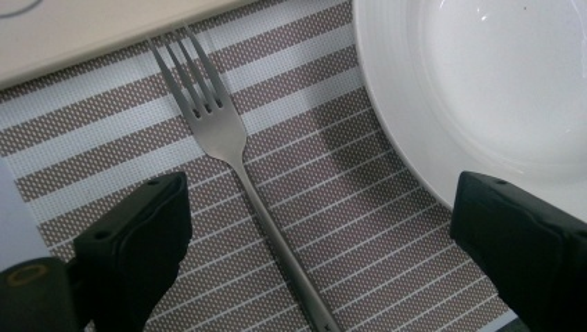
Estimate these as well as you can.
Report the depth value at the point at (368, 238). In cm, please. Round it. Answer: 16 cm
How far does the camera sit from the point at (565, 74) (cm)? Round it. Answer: 17 cm
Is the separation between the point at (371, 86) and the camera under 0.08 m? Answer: No
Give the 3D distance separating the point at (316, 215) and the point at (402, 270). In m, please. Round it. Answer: 0.06 m
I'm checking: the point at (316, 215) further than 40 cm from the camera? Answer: No
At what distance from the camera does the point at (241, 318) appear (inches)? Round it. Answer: 6 in
